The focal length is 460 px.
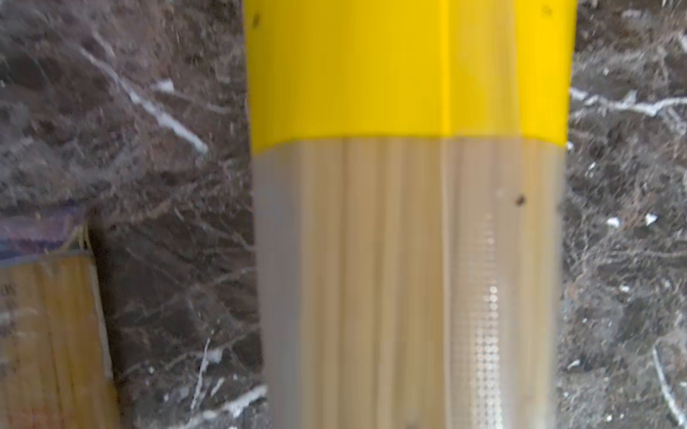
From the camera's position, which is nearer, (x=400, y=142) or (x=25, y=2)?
(x=400, y=142)

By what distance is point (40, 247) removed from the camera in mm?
227

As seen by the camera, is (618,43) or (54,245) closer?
(54,245)

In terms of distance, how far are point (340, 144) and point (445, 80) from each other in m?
0.015

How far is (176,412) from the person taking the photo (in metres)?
0.230

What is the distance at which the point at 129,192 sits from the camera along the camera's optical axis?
0.850ft

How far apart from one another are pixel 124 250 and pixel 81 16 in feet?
0.418

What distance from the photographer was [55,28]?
28.2 cm

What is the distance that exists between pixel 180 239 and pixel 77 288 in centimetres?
4.8

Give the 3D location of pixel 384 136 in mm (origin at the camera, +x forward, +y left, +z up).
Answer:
(57, -5, 9)

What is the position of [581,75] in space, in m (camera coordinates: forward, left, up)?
(0.303, -0.165, 0.091)

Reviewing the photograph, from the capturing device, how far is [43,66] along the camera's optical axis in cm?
27.5

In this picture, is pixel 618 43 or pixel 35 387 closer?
pixel 35 387

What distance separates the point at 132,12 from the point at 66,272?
14.4 centimetres

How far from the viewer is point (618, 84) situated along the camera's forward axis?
30.4 centimetres

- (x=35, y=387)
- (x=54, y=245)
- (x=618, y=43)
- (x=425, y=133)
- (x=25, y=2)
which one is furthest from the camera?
(x=618, y=43)

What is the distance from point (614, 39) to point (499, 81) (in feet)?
1.082

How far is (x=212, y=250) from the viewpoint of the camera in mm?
253

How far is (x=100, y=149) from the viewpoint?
264 millimetres

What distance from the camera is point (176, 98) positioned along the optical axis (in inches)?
10.86

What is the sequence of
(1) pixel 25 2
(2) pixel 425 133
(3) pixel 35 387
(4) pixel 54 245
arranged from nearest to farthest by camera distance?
(2) pixel 425 133 → (3) pixel 35 387 → (4) pixel 54 245 → (1) pixel 25 2

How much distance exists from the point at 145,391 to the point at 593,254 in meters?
0.253

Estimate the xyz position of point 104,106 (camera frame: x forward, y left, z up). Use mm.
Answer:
(271, 122, 52)
